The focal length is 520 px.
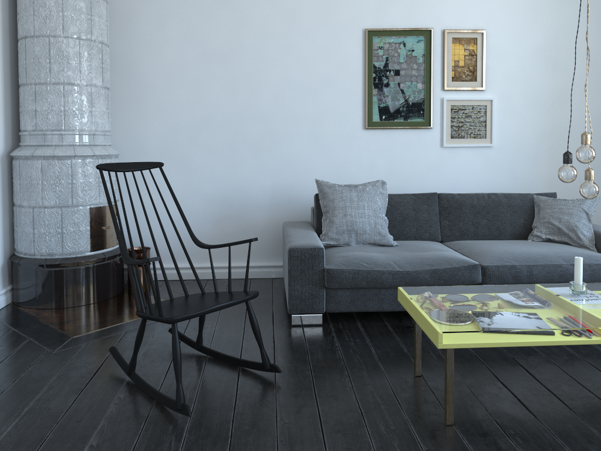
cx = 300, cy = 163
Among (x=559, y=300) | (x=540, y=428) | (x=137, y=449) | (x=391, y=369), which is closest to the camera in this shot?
(x=137, y=449)

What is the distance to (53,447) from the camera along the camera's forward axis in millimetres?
1878

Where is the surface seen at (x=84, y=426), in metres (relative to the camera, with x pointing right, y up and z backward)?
(-0.85, -1.03, -2.02)

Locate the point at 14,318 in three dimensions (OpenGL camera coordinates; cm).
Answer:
(-181, -98, -327)

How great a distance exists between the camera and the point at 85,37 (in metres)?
3.56

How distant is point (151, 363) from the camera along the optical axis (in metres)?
2.60

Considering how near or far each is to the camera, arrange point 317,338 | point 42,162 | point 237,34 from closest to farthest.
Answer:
point 317,338, point 42,162, point 237,34

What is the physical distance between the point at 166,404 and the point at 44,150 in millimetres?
2045

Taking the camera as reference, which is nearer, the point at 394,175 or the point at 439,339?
the point at 439,339

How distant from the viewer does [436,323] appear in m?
10.3

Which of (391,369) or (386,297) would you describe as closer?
(391,369)

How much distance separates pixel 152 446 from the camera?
1888 millimetres

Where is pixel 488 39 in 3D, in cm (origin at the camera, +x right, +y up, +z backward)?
(156, 103, -428)

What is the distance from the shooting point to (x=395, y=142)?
4.26 m

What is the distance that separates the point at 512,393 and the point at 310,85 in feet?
8.76

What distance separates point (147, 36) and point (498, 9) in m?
2.87

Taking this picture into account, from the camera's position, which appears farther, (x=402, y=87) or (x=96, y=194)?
(x=402, y=87)

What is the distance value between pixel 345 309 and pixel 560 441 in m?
1.40

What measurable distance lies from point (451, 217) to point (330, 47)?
5.40 ft

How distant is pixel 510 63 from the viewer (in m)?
4.30

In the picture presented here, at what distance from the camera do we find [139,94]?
4119 mm

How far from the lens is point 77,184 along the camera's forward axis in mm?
3498

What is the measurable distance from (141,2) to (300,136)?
5.39ft
